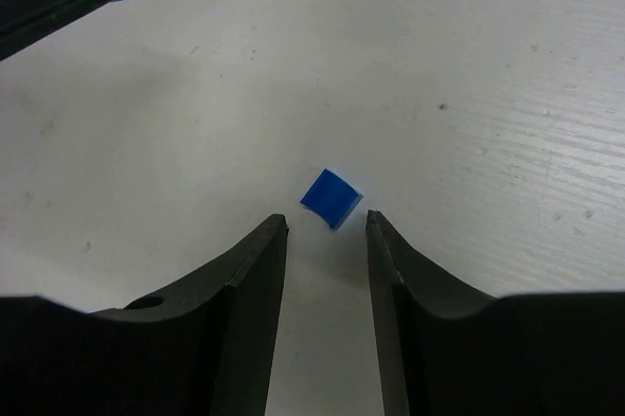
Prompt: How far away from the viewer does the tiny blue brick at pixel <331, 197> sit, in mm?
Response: 157 millimetres

